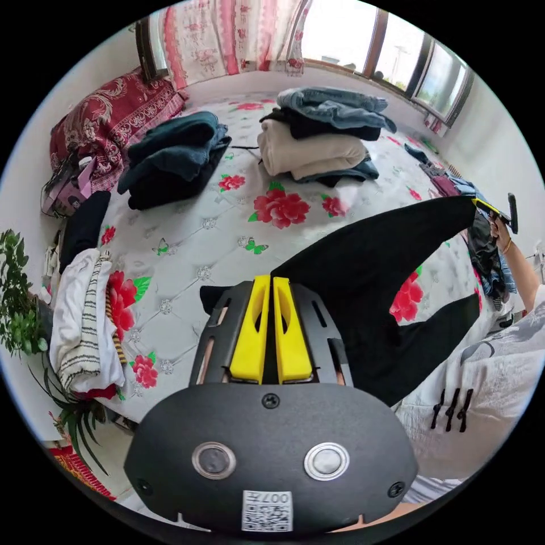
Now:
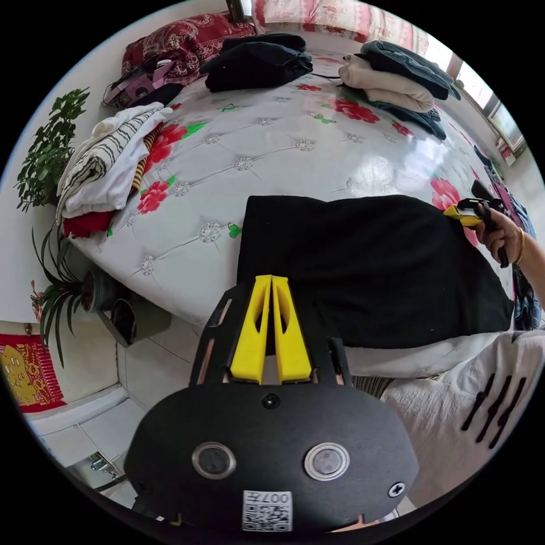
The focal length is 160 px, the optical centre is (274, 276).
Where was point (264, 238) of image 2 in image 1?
hidden
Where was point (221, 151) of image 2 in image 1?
[180, 325]
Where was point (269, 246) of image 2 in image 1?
hidden
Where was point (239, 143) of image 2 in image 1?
[191, 312]
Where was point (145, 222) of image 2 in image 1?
[153, 395]
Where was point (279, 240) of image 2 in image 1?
hidden
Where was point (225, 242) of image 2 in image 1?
hidden
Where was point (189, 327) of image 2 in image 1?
hidden
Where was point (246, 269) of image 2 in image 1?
hidden
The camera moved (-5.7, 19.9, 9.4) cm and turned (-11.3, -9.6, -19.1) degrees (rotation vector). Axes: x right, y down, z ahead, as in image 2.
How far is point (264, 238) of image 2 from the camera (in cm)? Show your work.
Same point in image 1: hidden, so can't triangulate
Estimated depth ≈ 19.1 cm
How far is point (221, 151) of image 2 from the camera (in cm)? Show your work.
Same point in image 1: (180, 325)
Lens distortion: too large to triangulate
Estimated depth ≈ 22.2 cm
